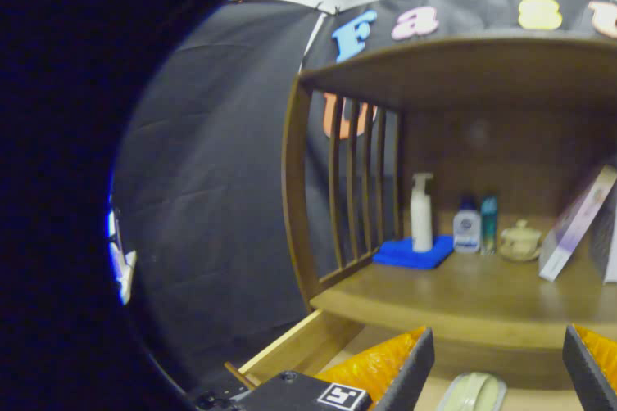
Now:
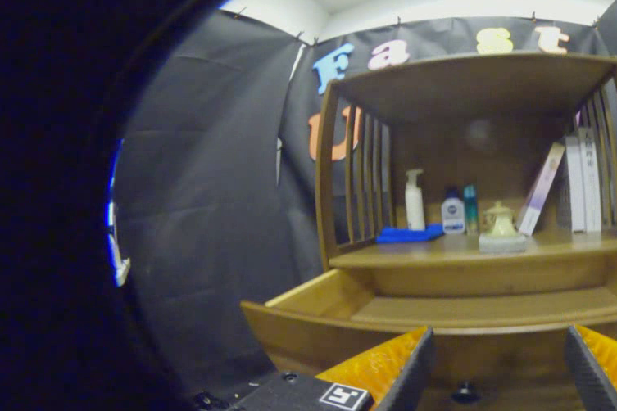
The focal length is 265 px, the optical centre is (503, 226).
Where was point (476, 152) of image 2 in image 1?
[504, 154]
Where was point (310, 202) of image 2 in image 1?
[324, 181]
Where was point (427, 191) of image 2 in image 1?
[438, 198]
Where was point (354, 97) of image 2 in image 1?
[339, 88]
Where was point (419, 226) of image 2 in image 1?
[425, 243]
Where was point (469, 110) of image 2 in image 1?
[499, 100]
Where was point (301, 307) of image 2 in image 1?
[282, 362]
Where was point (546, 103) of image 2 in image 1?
[602, 102]
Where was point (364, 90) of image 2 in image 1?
[348, 80]
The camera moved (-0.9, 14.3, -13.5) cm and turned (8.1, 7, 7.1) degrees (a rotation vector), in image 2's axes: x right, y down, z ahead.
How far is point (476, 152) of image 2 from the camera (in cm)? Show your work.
Match in image 1: (504, 154)
Lens distortion: too large to triangulate
Estimated depth ~ 71.8 cm
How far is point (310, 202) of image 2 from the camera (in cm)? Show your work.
Match in image 1: (324, 181)
Lens distortion: too large to triangulate
Estimated depth ~ 103.0 cm
